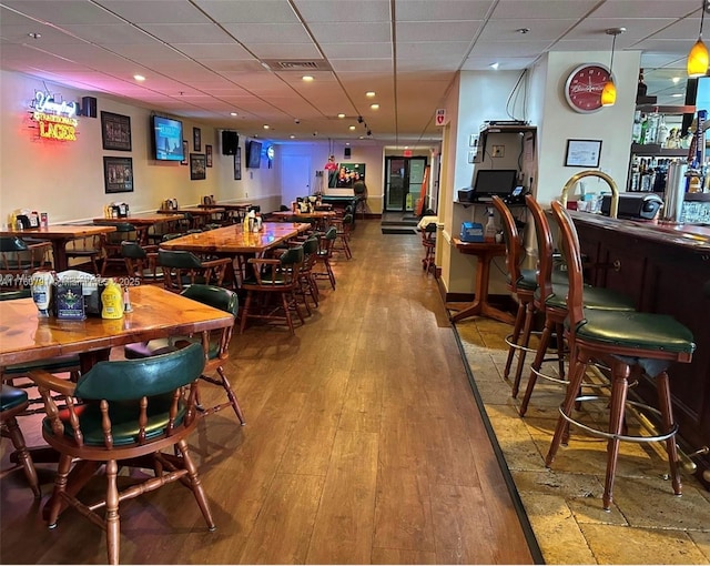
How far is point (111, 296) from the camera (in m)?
2.217
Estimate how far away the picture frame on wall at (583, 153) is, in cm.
464.1
